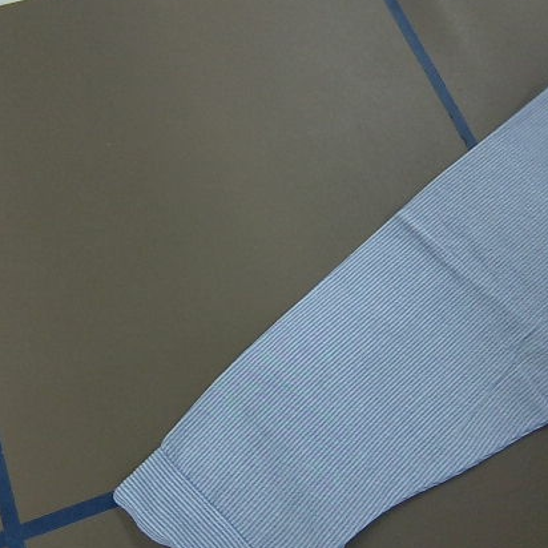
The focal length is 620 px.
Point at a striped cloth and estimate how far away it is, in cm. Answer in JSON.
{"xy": [482, 314], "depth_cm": 43.5}
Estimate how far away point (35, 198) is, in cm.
44.7
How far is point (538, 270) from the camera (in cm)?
44.8
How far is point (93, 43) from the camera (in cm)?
49.5
